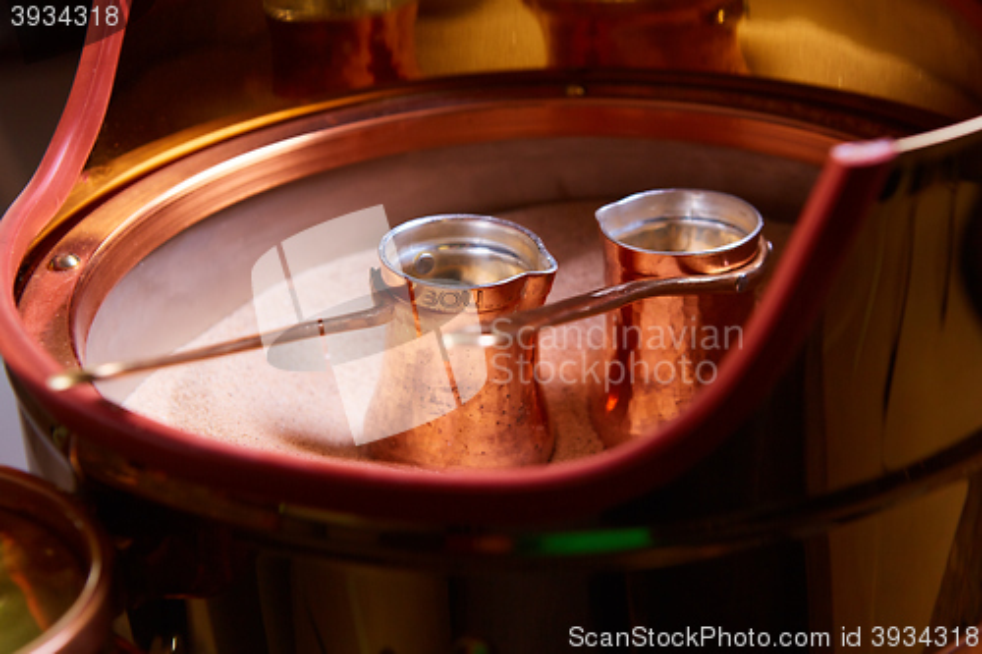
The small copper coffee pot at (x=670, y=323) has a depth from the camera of 53 cm.
